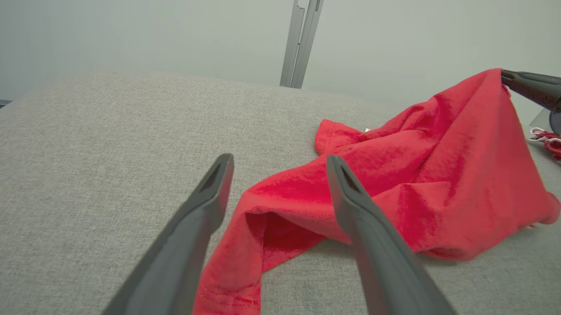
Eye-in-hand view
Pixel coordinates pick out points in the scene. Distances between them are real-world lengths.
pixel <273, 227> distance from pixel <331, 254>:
5.0 centimetres
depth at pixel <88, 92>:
30.2 centimetres
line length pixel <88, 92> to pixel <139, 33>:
42.0 centimetres
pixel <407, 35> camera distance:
66.5 centimetres
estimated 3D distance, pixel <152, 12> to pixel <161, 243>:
72.9 centimetres
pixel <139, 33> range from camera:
61.0 centimetres
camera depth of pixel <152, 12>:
58.2 centimetres
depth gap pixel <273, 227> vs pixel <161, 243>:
12.0 centimetres
